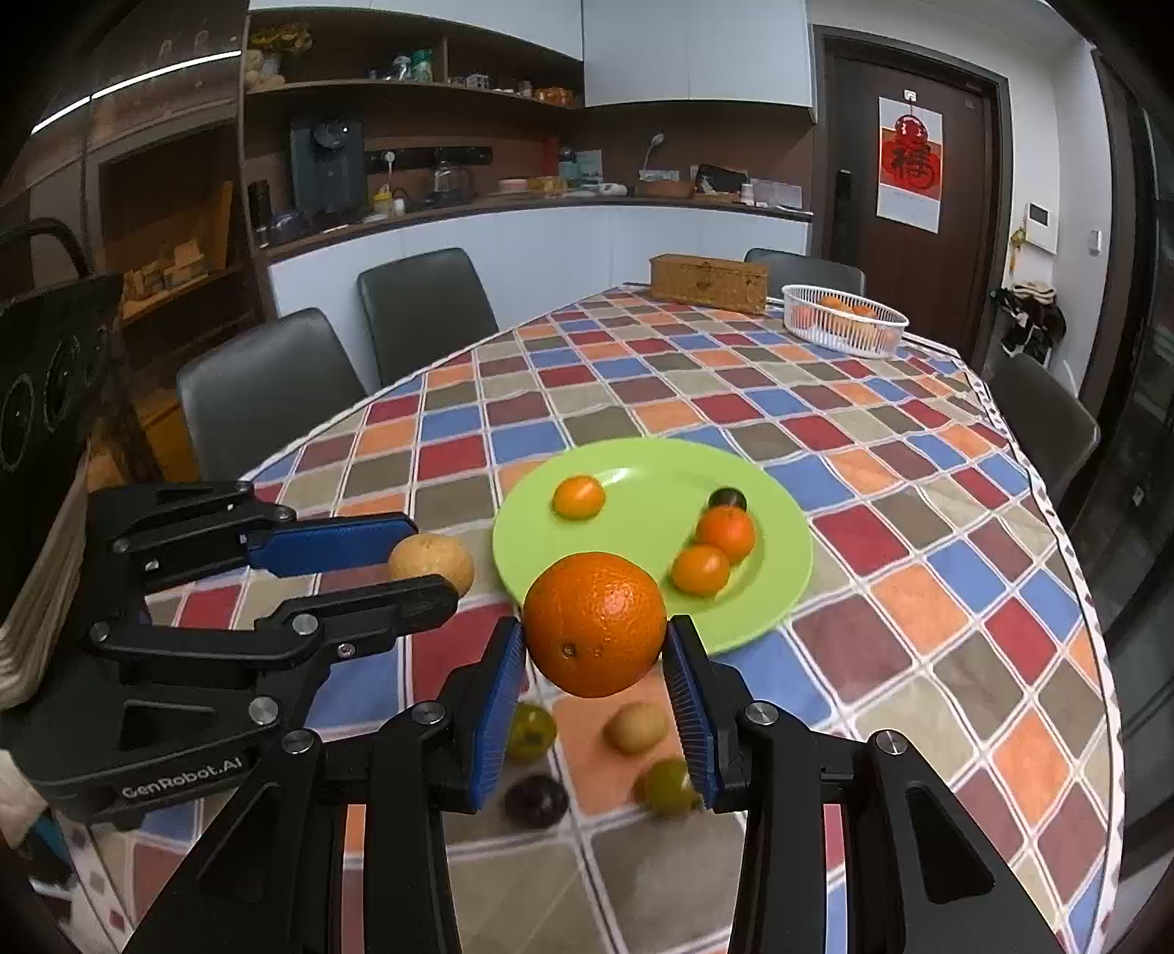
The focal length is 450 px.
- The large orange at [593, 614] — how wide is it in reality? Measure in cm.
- approximately 3.7 centimetres
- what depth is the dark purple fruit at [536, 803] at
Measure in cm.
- approximately 16.2 centimetres
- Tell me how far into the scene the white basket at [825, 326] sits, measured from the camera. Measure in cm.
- approximately 69.2 centimetres
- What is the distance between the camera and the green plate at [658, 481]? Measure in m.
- approximately 0.365 metres
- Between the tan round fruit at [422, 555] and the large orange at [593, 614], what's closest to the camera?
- the large orange
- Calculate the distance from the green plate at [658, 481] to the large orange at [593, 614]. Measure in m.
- approximately 0.268 metres
